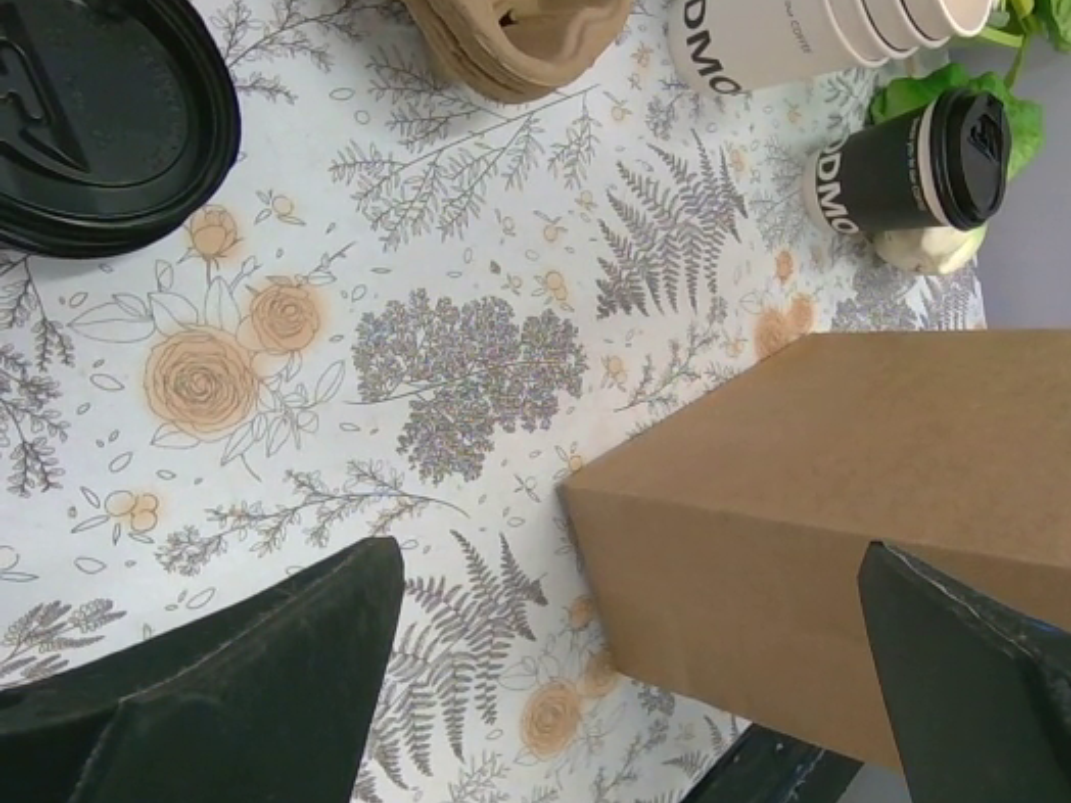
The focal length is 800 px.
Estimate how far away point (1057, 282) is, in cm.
80.5
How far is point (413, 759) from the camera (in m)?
0.365
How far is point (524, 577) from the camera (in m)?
0.407
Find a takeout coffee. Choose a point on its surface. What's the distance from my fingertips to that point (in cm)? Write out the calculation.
Where the fingertips would meet: pixel (630, 560), depth ≈ 14.9 cm
Takeout coffee: pixel (926, 162), depth ≈ 49.8 cm
Forward = object depth − fingertip depth = 49.8 − 14.9 = 34.9 cm
Right of the fingertips ≈ 18.2 cm
Down from the fingertips ≈ -20.6 cm
Total distance = √(forward² + right² + down²) = √(34.9² + 18.2² + (-20.6)²) = 44.4 cm
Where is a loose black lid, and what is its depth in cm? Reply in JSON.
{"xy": [80, 111], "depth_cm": 23.5}
